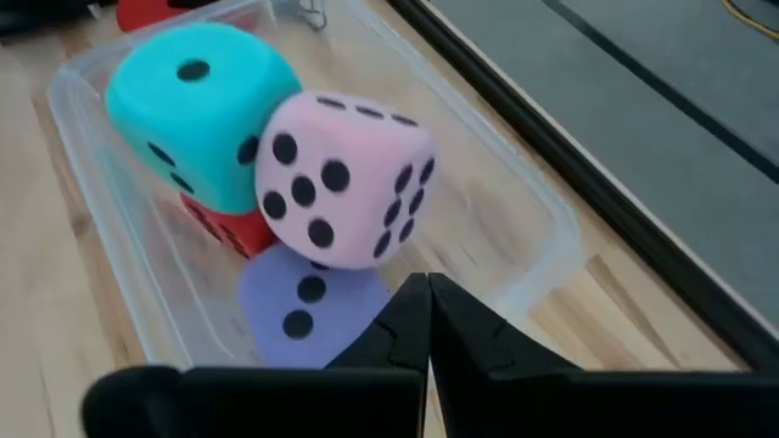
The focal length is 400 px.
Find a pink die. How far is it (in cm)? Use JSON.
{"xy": [345, 157], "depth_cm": 18.7}
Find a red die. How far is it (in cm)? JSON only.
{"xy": [241, 231], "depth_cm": 26.3}
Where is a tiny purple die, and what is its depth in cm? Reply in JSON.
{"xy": [312, 304], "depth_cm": 22.9}
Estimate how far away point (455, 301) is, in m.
0.086
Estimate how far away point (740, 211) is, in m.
1.414
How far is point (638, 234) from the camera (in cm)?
34.0
